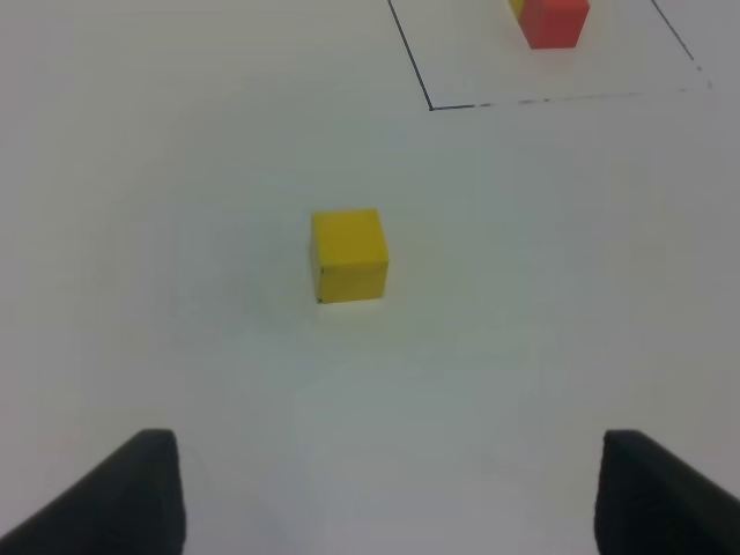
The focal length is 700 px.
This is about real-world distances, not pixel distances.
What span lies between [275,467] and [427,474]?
79 mm

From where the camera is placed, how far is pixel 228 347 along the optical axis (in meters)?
0.404

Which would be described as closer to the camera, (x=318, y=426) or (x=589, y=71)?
(x=318, y=426)

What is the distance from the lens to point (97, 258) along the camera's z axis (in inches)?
17.13

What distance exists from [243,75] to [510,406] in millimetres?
323

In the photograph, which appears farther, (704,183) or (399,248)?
(704,183)

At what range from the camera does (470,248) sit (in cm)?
45.7

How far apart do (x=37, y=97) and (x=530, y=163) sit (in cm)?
35.9

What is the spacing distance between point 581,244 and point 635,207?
5.5 centimetres

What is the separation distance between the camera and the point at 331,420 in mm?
382

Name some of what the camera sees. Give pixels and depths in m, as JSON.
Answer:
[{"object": "template", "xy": [486, 72], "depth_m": 0.563}, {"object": "yellow cube", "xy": [347, 253], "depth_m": 0.401}]

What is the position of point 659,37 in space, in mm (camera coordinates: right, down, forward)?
(249, -202, 608)

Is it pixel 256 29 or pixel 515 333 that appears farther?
pixel 256 29

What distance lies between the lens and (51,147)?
487 millimetres

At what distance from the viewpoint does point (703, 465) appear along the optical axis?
1.245 feet

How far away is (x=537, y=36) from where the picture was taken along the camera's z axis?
1.901ft

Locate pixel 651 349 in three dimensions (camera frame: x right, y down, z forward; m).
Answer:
(0.167, 0.045, 0.420)

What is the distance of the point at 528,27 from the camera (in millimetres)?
590
